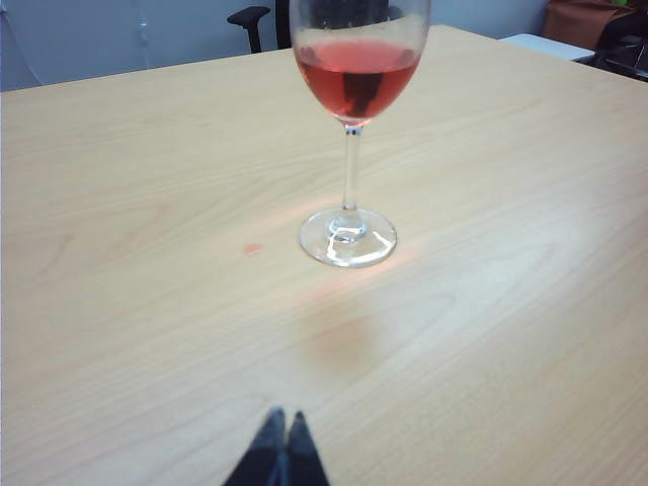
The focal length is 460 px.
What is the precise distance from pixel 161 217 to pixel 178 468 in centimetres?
21.3

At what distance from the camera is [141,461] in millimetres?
214

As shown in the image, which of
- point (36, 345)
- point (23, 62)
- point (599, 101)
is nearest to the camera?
point (36, 345)

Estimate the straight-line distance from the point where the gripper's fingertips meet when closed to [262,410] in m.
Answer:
0.151

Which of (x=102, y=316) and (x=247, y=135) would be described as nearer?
(x=102, y=316)

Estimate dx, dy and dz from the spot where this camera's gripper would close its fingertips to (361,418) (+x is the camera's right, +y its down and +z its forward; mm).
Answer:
(24, 51, 139)

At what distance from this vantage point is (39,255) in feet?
1.082

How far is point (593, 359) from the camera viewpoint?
26.7 centimetres

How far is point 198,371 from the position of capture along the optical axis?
254 mm

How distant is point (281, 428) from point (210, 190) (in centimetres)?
24.0

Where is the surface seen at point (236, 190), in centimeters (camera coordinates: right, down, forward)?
(-8.5, -4.7, 40.7)

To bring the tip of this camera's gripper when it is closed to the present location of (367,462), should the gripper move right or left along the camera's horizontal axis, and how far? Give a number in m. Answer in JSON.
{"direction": "right", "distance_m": 0.025}

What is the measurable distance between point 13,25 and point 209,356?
5.619 feet

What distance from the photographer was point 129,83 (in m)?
0.620

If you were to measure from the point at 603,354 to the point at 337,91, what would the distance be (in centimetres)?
21.4

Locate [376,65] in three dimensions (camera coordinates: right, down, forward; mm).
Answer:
(21, -88, 226)

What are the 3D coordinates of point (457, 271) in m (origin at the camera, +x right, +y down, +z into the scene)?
(0.088, 0.020, 0.326)

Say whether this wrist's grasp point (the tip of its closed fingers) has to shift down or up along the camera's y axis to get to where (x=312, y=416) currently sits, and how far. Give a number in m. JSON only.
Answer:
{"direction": "down", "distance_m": 0.050}

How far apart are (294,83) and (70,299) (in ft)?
1.446

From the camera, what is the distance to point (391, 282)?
0.316 meters

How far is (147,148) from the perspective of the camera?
0.467 m

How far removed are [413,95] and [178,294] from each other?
43.6 centimetres

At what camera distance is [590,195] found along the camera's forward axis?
1.355 ft

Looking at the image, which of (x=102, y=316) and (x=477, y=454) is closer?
(x=477, y=454)

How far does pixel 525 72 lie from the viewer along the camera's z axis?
2.285 feet

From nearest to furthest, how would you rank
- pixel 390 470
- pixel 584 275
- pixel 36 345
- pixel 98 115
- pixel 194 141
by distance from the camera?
pixel 390 470 → pixel 36 345 → pixel 584 275 → pixel 194 141 → pixel 98 115

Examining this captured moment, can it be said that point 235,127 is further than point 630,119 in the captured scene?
No
